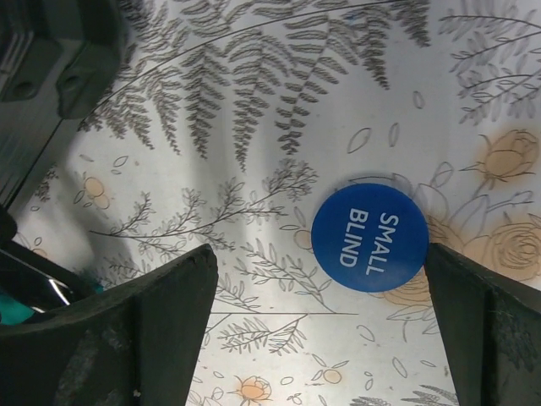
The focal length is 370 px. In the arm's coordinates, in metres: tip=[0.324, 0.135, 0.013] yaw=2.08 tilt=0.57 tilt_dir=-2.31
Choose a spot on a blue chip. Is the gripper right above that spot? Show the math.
Blue chip: at (370, 232)
Where the gripper would land: (324, 245)
Gap right in the image ~ 0.019 m
Gap up in the image ~ 0.007 m
Image right, in the arm's axes = (cos(yaw), sin(yaw)) = (cos(2.08), sin(2.08)) = (-0.487, 0.873)
Image up, in the arm's axes = (-sin(yaw), cos(yaw)) = (-0.873, -0.487)
Move = gap right * image right + gap up * image up = 0.019 * (-0.487, 0.873) + 0.007 * (-0.873, -0.487) = (-0.015, 0.013) m
Goal = tip + move = (0.324, 0.135) + (-0.015, 0.013) = (0.309, 0.148) m
Distance to move = sqrt((-0.015)**2 + 0.013**2) = 0.01985 m
Lined up (within 0.02 m)? 0.01985 < 0.02, so yes
